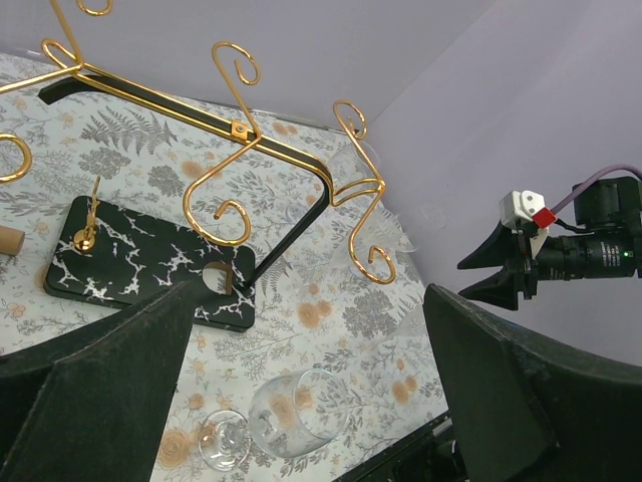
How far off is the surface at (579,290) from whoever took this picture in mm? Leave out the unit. 727
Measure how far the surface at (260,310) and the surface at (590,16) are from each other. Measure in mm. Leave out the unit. 780
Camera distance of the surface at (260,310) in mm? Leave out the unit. 606
